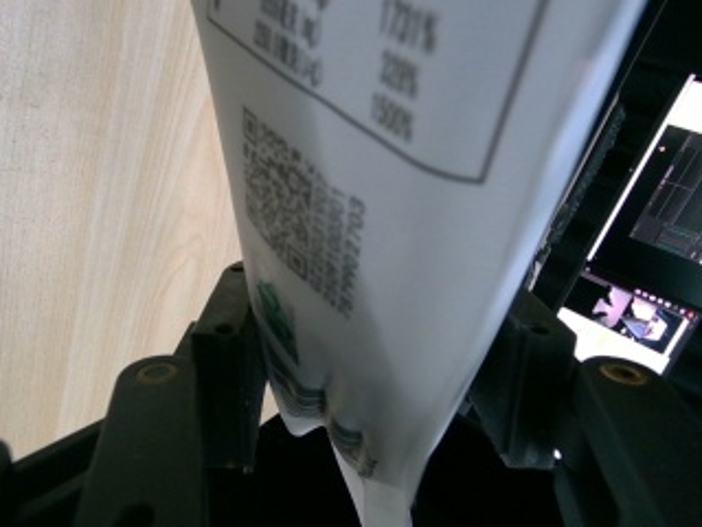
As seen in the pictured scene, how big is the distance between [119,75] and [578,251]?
1320mm

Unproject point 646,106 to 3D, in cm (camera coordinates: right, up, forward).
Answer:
(71.9, 38.4, 121.4)

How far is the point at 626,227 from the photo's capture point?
1.28 metres

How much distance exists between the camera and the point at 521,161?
4.8cm

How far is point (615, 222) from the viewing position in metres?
1.28

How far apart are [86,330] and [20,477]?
18.2 cm

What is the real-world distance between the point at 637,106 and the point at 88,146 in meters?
1.36

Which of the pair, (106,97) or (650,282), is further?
(650,282)

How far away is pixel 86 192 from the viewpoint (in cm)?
18.8

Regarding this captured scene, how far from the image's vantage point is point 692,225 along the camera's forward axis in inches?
48.73

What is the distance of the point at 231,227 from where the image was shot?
28.3cm

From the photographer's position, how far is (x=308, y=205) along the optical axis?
64 mm

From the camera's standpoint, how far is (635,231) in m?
1.28

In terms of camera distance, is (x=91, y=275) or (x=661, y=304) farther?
(x=661, y=304)

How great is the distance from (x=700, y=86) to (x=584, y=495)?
1413mm

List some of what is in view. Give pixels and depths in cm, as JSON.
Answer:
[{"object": "lit monitor", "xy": [685, 207], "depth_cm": 123.2}, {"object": "pouch", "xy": [369, 141], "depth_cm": 5.4}]

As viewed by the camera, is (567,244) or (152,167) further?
(567,244)

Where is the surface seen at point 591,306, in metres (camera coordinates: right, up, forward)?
(0.643, -0.115, 1.326)
